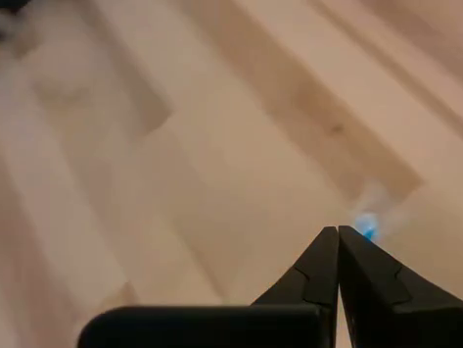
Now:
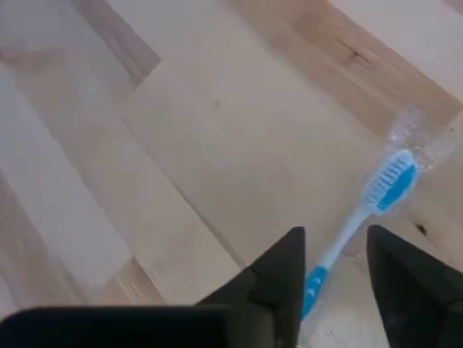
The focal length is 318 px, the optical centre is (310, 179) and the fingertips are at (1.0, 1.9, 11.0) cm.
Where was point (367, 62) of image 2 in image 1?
[349, 136]
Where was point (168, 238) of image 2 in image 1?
[161, 267]
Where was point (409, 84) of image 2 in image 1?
[380, 159]
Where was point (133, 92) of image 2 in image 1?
[146, 137]
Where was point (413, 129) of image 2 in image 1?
[378, 197]
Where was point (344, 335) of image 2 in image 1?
out of view
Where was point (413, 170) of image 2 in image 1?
[374, 231]
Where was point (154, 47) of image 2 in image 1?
[170, 100]
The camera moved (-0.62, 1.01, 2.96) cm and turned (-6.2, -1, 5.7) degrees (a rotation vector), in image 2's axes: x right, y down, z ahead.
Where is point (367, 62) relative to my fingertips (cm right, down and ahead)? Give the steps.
Match in image 1: (349, 136)
Lens distortion: small
Corrected for the turn = (349, 136) rotated by (6.2, 1, -5.7) degrees = (349, 96)
Disparity in y = 96 - 62 = 34 px
Pixels from centre = 96 - 179 = -83 px
Depth = (focal length · move down - pixels from centre · move ahead) / disparity = (318 · 1.01 - (-83) · 2.96) / 34 = (321.18 - (-245.68)) / 34 = 566.86 / 34 = 16.7 cm
Right of the camera = (x - centre x) · depth / focal length = (367 - 310) · 16.7 / 318 = 3.0 cm
Down from the camera = (y - centre y) · depth / focal length = (62 - 179) · 16.7 / 318 = -6.1 cm
Offset = (right, down, depth) - fingertips = (3.0, -6.1, 16.7) - (1.0, 1.9, 11.0) = (2.0, -8.0, 5.7) cm
Between the fingers? no
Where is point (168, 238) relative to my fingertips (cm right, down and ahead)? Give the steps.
Match in image 1: (161, 267)
Lens distortion: small
Corrected for the turn = (161, 267) rotated by (6.2, 1, -5.7) degrees = (179, 244)
Disparity in x = 179 - 168 = 11 px
Pixels from centre = 179 - 310 = -131 px
Depth = (focal length · move right - pixels from centre · move ahead) / disparity = (318 · (-0.62) - (-131) · 2.96) / 11 = (-197.16 - (-387.76)) / 11 = 190.6 / 11 = 17.3 cm
Right of the camera = (x - centre x) · depth / focal length = (168 - 310) · 17.3 / 318 = -7.7 cm
Down from the camera = (y - centre y) · depth / focal length = (238 - 179) · 17.3 / 318 = 3.2 cm
Offset = (right, down, depth) - fingertips = (-7.7, 3.2, 17.3) - (1.0, 1.9, 11.0) = (-8.7, 1.3, 6.3) cm
Between the fingers? no
